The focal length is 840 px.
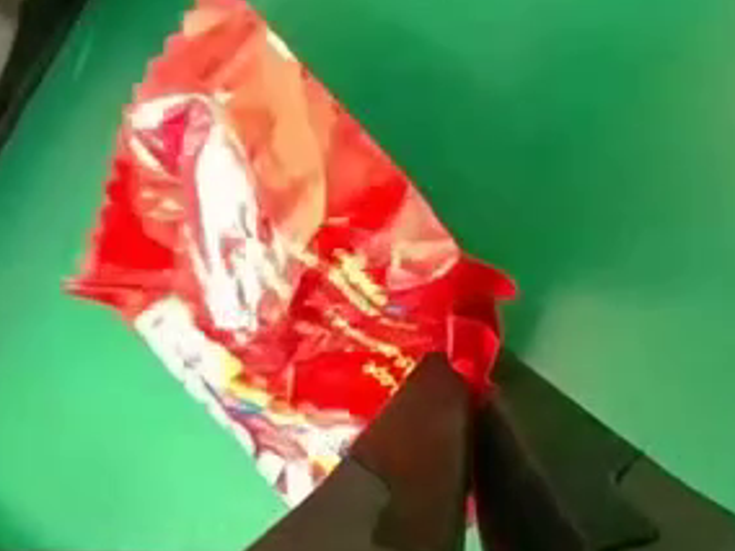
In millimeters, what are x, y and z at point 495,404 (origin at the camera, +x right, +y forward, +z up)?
(13, 87, -13)

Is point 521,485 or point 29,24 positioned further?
point 29,24

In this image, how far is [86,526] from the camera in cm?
17.0

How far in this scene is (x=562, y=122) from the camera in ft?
0.403

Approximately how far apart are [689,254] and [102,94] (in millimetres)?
99

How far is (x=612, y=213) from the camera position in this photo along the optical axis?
4.90 inches

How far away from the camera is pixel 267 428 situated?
0.121 metres

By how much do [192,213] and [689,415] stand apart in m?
0.082

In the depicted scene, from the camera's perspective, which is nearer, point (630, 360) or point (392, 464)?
point (392, 464)

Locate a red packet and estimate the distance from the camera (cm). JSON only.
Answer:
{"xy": [273, 265], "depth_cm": 11.3}

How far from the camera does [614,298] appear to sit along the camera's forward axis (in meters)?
0.128

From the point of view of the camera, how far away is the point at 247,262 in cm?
11.4

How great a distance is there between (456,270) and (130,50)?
0.071 metres

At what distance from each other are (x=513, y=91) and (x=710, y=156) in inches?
1.18

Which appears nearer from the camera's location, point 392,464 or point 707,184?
point 392,464

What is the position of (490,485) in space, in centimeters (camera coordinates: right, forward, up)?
(1.3, 8.8, -2.2)

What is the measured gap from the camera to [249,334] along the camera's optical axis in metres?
0.117

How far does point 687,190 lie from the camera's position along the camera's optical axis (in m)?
0.121
